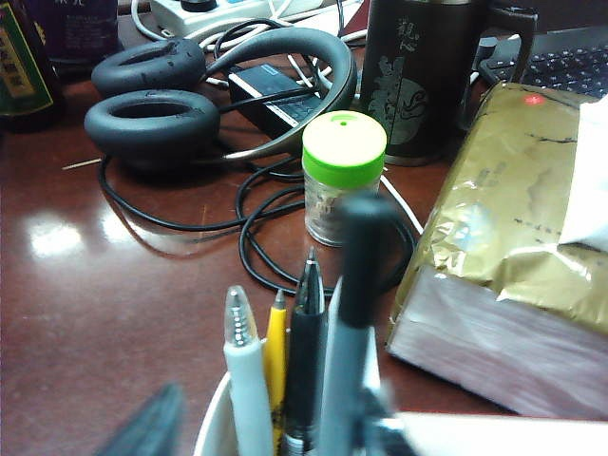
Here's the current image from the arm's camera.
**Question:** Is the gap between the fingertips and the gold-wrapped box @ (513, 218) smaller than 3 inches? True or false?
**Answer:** False

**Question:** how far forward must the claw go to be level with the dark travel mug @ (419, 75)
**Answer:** Approx. 26.1 centimeters

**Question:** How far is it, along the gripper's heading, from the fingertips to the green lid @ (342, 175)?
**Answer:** Approx. 16.5 centimeters

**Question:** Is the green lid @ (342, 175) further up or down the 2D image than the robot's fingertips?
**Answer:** Up

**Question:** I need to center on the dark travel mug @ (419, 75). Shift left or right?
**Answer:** Right

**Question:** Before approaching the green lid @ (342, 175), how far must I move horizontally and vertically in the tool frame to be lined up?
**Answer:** Right: 2.4 centimeters, down: 2.3 centimeters

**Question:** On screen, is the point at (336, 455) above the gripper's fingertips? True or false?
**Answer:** False

